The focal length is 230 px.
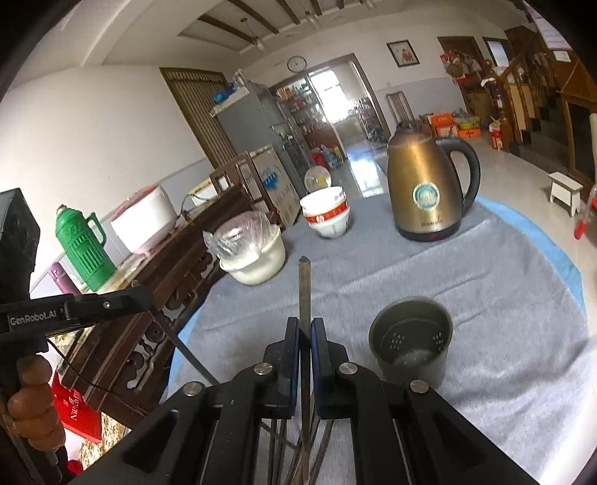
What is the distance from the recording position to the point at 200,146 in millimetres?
2203

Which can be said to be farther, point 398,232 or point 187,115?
point 187,115

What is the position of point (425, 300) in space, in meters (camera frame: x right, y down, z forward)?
(0.124, 0.037, 0.204)

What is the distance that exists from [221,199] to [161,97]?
216.8 centimetres

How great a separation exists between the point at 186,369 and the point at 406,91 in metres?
4.850

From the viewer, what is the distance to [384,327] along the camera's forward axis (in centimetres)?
22.2

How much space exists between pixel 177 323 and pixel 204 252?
0.259 m

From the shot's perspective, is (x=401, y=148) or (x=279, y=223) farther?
(x=279, y=223)

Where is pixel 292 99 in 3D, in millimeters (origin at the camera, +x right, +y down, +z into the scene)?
(-186, -3211, 3660)

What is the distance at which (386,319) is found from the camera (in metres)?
0.221

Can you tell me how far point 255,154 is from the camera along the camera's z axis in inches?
78.24

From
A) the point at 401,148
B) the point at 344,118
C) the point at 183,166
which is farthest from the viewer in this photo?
the point at 344,118

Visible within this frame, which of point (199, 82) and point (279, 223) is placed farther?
point (199, 82)

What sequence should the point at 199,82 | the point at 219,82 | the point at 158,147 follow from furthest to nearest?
the point at 219,82
the point at 199,82
the point at 158,147

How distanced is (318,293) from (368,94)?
4.515 m

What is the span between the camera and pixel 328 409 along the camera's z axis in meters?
0.062

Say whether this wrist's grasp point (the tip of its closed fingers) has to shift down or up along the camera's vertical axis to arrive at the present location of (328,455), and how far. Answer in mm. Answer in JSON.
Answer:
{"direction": "down", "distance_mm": 179}

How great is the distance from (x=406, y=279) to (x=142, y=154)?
2.170 meters

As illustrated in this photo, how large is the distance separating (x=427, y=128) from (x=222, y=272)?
4.268 meters

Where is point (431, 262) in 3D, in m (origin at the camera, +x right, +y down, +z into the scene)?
(0.229, -0.002, 0.360)

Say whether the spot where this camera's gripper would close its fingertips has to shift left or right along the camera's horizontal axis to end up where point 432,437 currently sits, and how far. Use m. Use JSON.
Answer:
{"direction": "right", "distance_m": 0.033}

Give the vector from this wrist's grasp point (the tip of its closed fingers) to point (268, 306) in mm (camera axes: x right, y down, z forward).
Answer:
(-71, 53, 344)

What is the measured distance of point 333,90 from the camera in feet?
11.503

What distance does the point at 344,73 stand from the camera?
320.0cm

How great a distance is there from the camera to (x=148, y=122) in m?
1.533

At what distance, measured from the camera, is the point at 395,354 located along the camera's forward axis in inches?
9.90

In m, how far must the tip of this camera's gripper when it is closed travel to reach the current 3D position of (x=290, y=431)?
0.205
